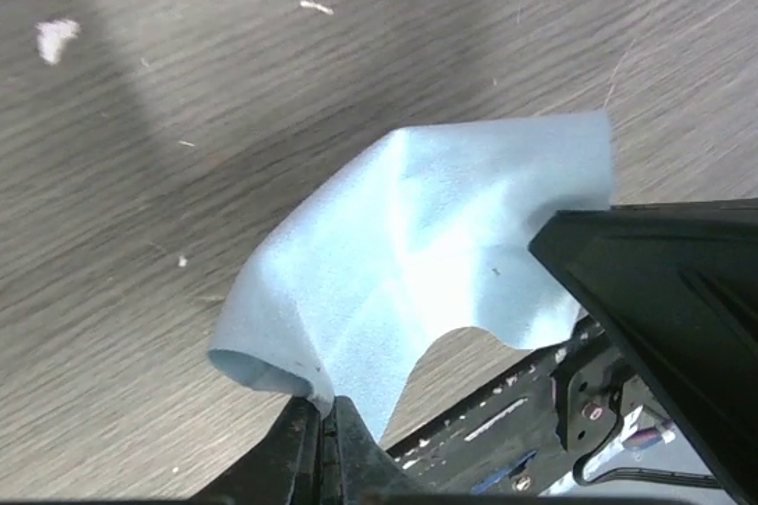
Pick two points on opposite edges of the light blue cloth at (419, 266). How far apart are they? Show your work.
Actual span ≈ 10.6 cm
Edges: (221, 371), (611, 166)
Span in pixels = √((611 − 221)² + (371 − 166)²) = 441 px
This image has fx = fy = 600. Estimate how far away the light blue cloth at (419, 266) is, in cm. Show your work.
Distance from the camera = focal length × actual span / span in pixels = 600 × 10.6 / 441 = 14.4 cm
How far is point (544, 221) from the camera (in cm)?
15.5
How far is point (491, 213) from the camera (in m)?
0.15
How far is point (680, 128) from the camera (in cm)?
25.9
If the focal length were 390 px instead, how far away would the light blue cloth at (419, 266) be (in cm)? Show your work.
Distance from the camera = focal length × actual span / span in pixels = 390 × 10.6 / 441 = 9.4 cm
